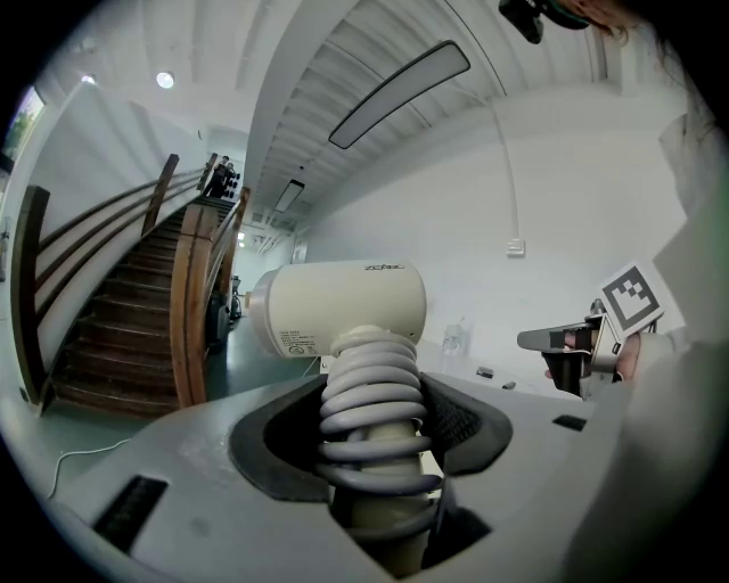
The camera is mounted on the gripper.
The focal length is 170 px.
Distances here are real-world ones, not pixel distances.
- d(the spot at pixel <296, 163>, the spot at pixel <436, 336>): 260.7 centimeters
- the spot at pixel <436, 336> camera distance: 98.0 centimeters
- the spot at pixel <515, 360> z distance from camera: 63.2 centimeters
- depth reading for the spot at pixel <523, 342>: 20.1 centimeters
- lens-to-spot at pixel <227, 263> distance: 213.7 centimeters
